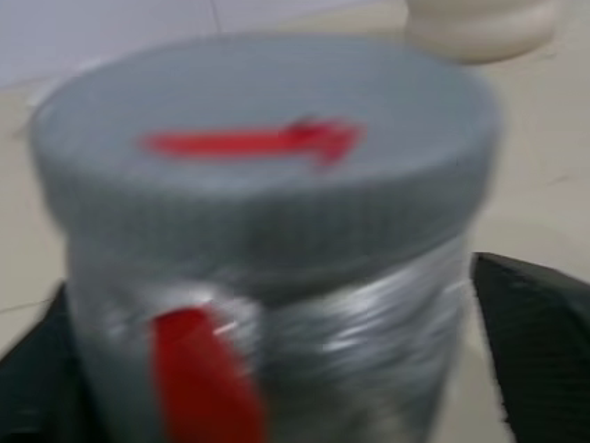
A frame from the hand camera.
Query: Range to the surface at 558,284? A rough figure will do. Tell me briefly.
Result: The distance between the lens and the surface at 558,284 is 7 cm.
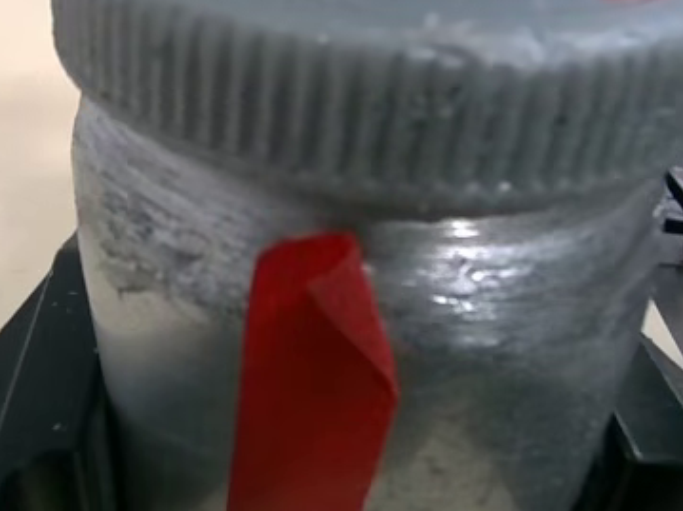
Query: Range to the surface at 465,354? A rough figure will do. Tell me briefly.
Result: The distance between the lens and the surface at 465,354 is 6 cm.
